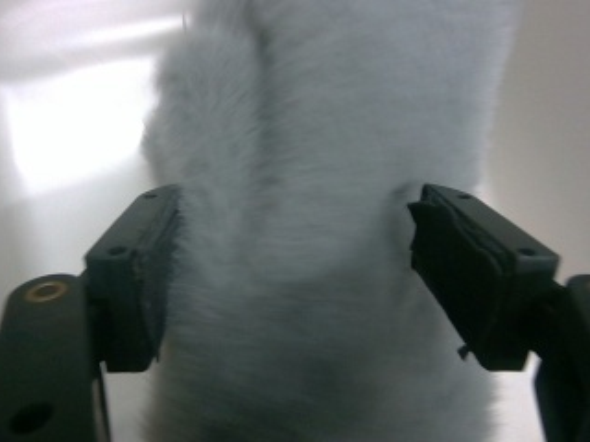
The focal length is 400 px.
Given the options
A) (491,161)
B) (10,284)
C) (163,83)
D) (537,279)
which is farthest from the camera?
(491,161)

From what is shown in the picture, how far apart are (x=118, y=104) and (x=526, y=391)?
201 millimetres

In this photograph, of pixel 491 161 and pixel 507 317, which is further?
pixel 491 161

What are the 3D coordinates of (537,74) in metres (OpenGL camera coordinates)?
(0.121, 0.073, -0.204)

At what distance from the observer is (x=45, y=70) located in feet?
0.46

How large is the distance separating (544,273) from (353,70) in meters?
0.09

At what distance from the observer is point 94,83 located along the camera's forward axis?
0.14 metres

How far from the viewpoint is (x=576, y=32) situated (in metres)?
0.21

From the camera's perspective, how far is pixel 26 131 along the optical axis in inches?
5.40

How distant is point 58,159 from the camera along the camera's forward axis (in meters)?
0.14

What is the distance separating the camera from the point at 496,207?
0.19m

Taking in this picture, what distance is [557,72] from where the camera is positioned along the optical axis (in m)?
0.21

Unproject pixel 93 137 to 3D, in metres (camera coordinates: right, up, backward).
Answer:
(-0.074, 0.031, -0.143)

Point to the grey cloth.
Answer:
(319, 231)

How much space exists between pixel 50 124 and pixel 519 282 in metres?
0.15

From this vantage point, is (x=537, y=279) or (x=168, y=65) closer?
(x=537, y=279)

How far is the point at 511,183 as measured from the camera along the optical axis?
190 mm

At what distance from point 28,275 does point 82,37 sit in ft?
0.29
